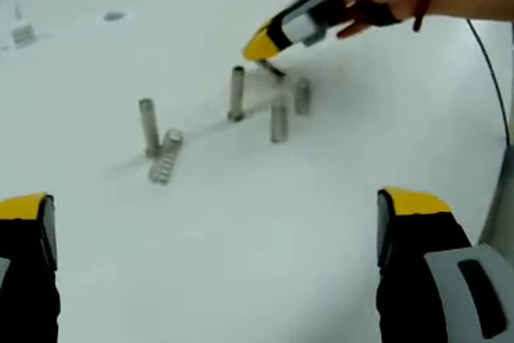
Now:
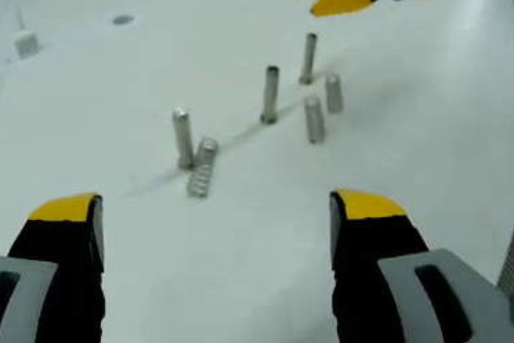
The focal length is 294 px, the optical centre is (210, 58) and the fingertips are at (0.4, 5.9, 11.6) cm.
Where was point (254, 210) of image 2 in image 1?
[211, 199]
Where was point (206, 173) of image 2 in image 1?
[170, 161]
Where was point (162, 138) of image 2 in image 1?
[132, 129]
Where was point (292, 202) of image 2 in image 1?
[248, 194]
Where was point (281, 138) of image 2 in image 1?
[244, 135]
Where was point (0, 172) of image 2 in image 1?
out of view
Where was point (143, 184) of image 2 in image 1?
[110, 168]
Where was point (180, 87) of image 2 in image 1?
[156, 82]
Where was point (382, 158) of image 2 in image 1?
[343, 161]
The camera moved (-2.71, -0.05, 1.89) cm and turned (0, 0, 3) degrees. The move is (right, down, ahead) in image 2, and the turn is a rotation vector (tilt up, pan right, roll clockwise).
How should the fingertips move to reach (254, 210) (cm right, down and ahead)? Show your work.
Match in image 1: (211, 199)
Lens distortion: too large to triangulate
Estimated depth: about 18.9 cm
Right of the camera: about 3.2 cm
Down from the camera: about 10.9 cm
Offset = (right, down, depth) - fingertips = (3.2, 10.9, 18.9) - (0.4, 5.9, 11.6) = (2.8, 5.0, 7.3) cm
If I closed now, would that point be between the fingertips? no
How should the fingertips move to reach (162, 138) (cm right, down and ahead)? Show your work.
Match in image 1: (132, 129)
Lens distortion: small
With the camera's turn undone = (132, 129) rotated by (0, 0, -3) degrees = (136, 133)
Parallax in x = 136 - 162 = -26 px
Pixels from centre = 136 - 210 = -74 px
Depth = (focal length * move right - pixels from centre * move ahead) / parallax = (294 * (-2.71) - (-74) * 1.89) / (-26) = (-796.74 - (-139.86)) / (-26) = -656.88 / (-26) = 25.3 cm
Right of the camera: about -4.3 cm
Down from the camera: about 7.2 cm
Offset = (right, down, depth) - fingertips = (-4.3, 7.2, 25.3) - (0.4, 5.9, 11.6) = (-4.7, 1.3, 13.7) cm
If I closed now, would that point be between the fingertips? no
